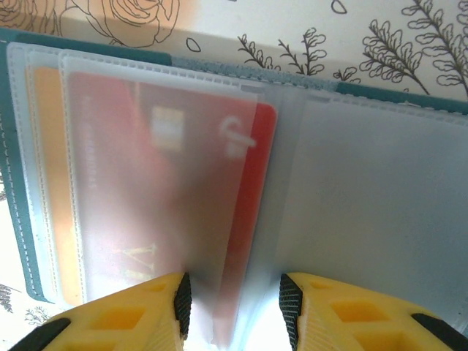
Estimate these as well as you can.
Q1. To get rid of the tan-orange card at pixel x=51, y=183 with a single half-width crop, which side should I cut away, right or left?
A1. Left

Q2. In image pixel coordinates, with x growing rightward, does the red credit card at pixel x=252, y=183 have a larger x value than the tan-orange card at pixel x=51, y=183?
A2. Yes

